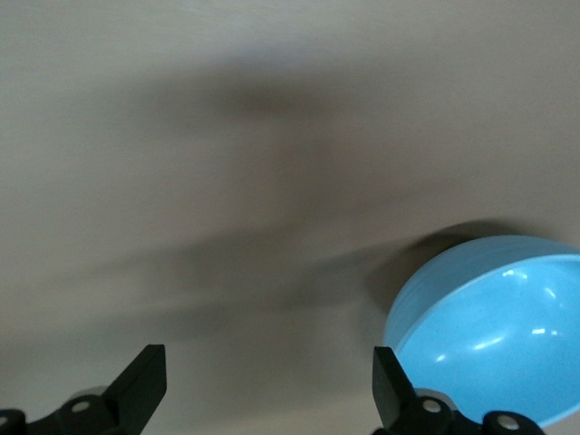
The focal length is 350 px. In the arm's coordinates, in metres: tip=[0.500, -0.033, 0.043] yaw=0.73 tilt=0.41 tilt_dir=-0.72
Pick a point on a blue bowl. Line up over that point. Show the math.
Blue bowl: at (484, 322)
Going straight down, the gripper lands at: (270, 283)
Gap right in the picture: about 0.135 m
Gap up in the picture: about -0.032 m
Picture right, in the arm's axes = (cos(yaw), sin(yaw)) = (cos(0.73), sin(0.73)) = (0.745, 0.667)
Picture up, in the arm's axes = (-sin(yaw), cos(yaw)) = (-0.667, 0.745)
Move = gap right * picture right + gap up * picture up = 0.135 * (0.745, 0.667) + (-0.032) * (-0.667, 0.745) = (0.122, 0.066) m
New position = tip + move = (0.500, -0.033) + (0.122, 0.066) = (0.622, 0.033) m
Length of the move = sqrt(0.122^2 + 0.066^2) = 0.139 m
Lined up before moving (within 0.02 m)? 0.139 >= 0.02, so no
